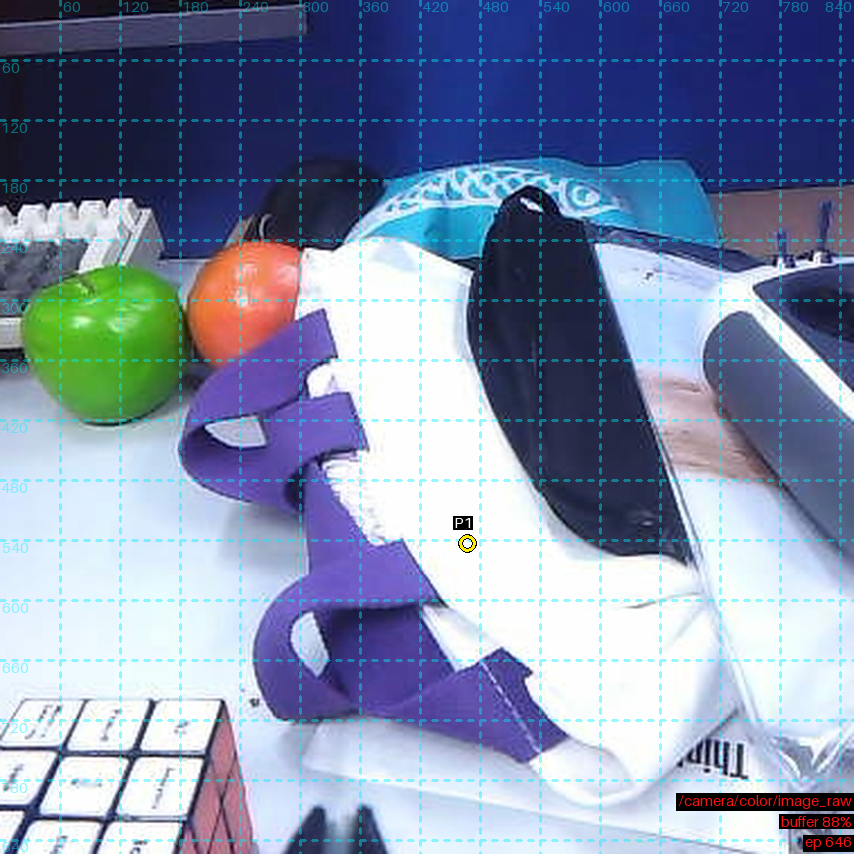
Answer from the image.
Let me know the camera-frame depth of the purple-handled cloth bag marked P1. approximately 34.5 centimeters
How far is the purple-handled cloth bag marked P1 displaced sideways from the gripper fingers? right: 1.6 centimeters
